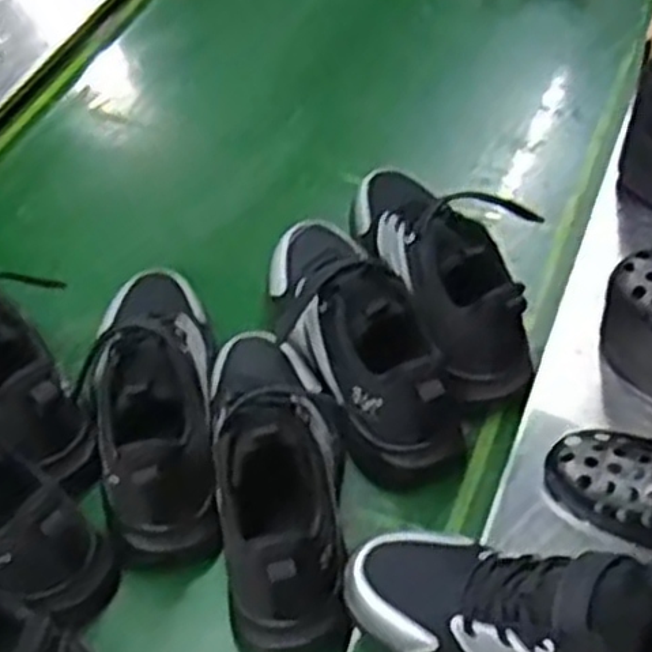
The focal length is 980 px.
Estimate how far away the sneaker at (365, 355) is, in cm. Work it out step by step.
Edges: (291, 227), (441, 477)
True size parallel to the image plane ≈ 22.1 cm
Size in pixels = sqrt((441 - 291)^2 + (477 - 227)^2) = 292 px
Distance from the camera = focal length * true size / size in pixels = 980 * 22.1 / 292 = 74.2 cm
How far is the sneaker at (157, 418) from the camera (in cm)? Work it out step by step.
Edges: (141, 273), (151, 568)
True size parallel to the image plane ≈ 21.5 cm
Size in pixels = sqrt((151 - 141)^2 + (568 - 273)^2) = 295 px
Distance from the camera = focal length * true size / size in pixels = 980 * 21.5 / 295 = 71.4 cm
